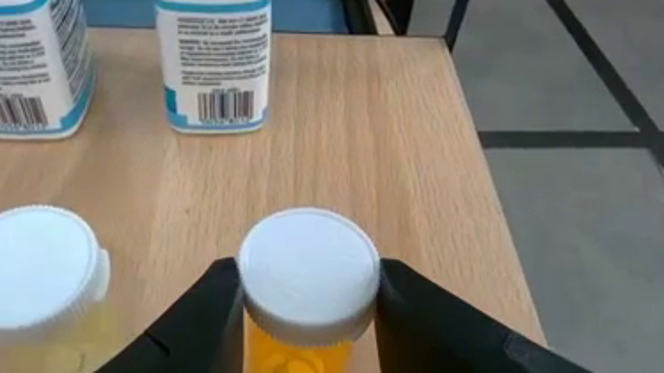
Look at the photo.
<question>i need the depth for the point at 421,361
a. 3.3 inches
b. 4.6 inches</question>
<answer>a</answer>
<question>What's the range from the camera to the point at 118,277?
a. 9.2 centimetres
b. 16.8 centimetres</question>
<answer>b</answer>
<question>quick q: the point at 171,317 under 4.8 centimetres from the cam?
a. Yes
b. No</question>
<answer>b</answer>
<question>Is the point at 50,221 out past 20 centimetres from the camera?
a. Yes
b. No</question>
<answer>b</answer>
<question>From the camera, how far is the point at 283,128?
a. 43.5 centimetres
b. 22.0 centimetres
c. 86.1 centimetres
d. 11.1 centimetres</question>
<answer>b</answer>
